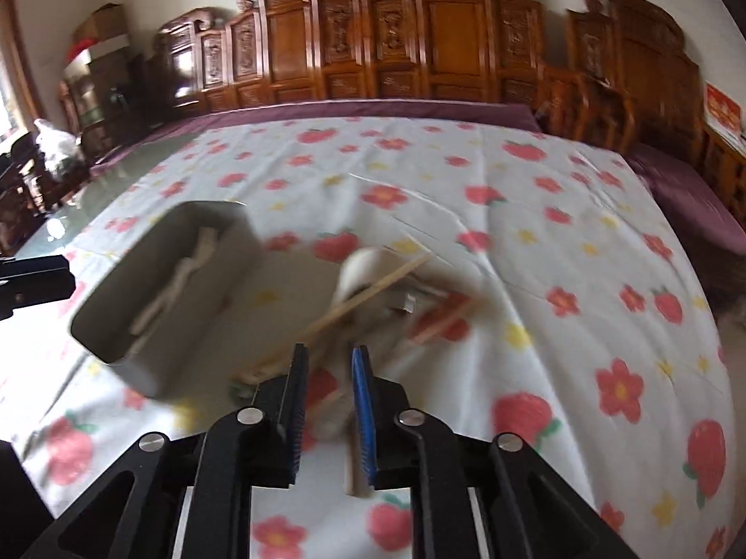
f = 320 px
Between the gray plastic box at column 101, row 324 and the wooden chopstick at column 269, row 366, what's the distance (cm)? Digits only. 19.6
